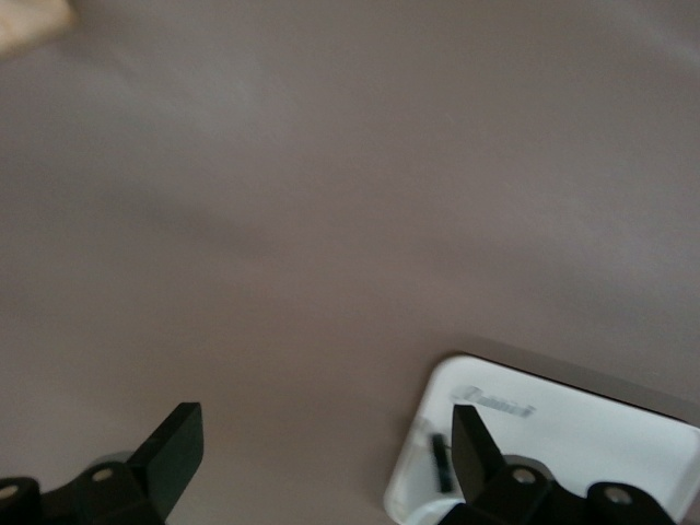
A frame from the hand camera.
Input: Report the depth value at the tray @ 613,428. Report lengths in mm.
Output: Approximately 449 mm
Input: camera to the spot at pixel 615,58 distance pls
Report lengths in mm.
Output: Approximately 383 mm
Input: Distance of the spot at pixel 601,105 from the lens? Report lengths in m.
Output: Approximately 0.391 m
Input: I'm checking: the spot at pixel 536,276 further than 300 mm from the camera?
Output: Yep
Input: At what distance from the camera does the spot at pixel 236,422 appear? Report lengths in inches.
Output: Approximately 19.0 in
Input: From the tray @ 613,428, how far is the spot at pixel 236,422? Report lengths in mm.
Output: Approximately 412 mm
